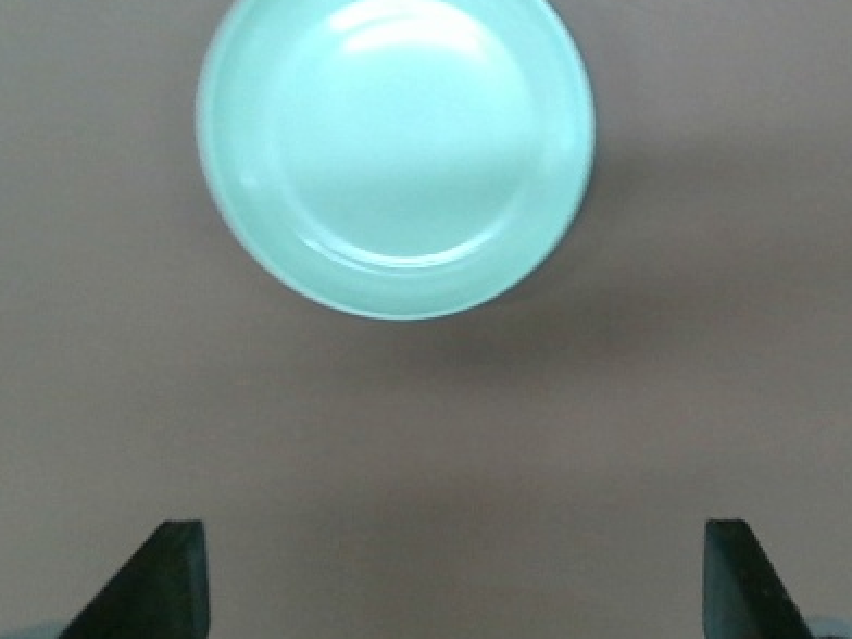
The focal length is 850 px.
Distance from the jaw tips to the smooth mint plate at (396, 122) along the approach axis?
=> 11.3 inches
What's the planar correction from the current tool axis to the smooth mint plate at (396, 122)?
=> left 2.0 inches, up 3.5 inches
